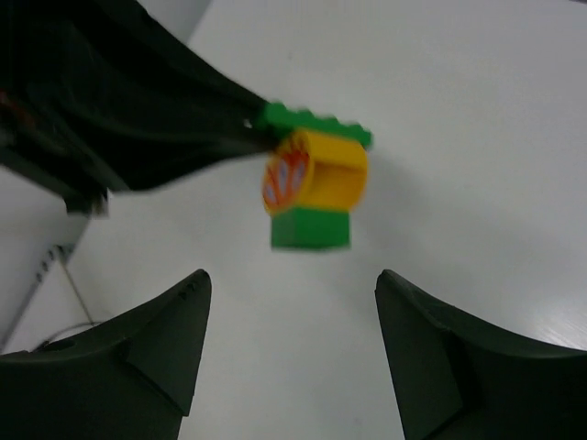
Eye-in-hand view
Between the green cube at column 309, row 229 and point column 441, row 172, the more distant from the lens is point column 441, row 172.
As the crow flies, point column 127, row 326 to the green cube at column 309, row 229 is 104 millimetres.
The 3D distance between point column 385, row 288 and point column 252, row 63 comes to 474 millimetres.
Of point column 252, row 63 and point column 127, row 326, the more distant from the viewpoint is point column 252, row 63.
